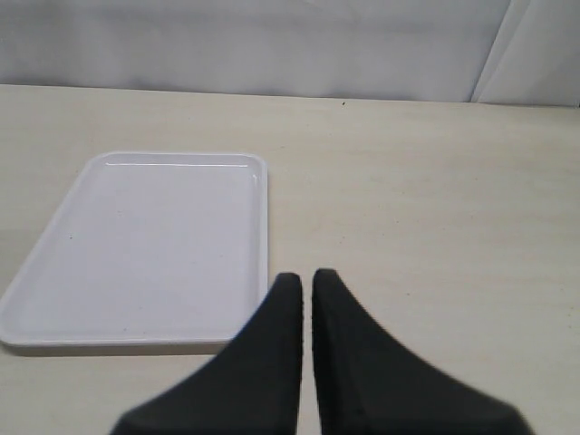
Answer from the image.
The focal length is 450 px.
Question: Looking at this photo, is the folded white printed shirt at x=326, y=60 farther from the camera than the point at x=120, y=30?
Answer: I can't spot any folded white printed shirt.

Question: What is the distance between the camera and the tray at x=145, y=245?
Answer: 39.4 cm

Question: At what distance from the camera does the point at x=564, y=224 appear?
Answer: 45.0 cm

